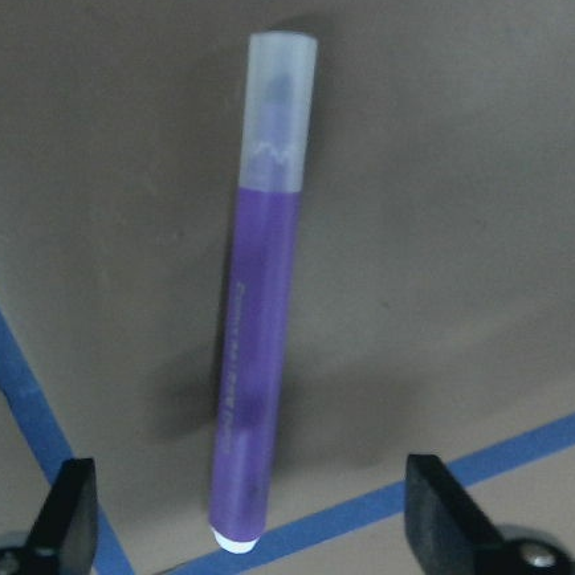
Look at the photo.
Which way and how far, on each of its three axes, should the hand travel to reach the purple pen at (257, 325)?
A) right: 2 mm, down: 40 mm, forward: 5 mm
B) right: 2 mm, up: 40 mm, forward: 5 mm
B
